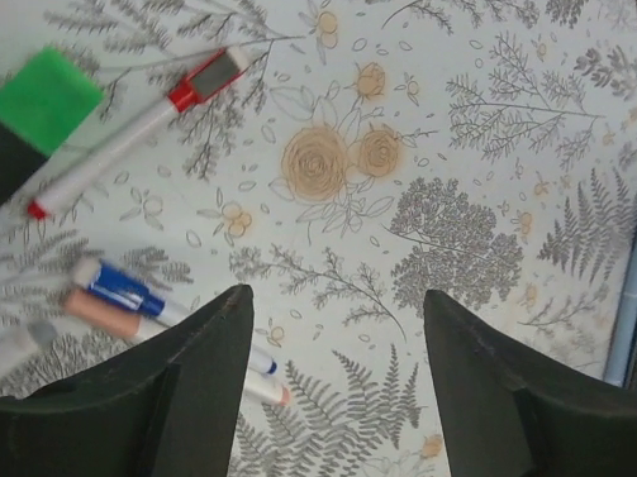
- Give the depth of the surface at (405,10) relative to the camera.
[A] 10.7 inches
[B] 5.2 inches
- A
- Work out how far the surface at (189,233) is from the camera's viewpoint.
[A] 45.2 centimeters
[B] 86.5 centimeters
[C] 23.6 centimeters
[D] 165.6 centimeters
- C
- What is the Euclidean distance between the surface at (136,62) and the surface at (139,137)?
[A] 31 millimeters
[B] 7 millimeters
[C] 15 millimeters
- A
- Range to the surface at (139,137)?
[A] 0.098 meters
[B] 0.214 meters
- B
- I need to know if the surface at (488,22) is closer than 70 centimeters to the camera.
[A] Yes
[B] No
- A
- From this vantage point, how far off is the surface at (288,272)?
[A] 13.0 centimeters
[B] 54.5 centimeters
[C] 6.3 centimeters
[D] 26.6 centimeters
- D
